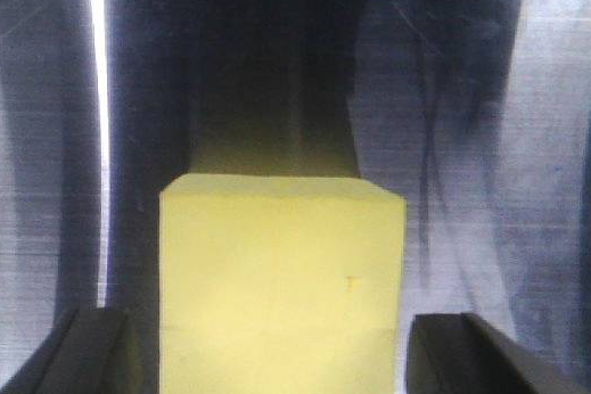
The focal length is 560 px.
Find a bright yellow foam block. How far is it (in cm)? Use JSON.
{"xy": [280, 268], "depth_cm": 14.1}
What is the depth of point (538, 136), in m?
0.195
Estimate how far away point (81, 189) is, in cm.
20.1
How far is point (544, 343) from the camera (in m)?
0.206
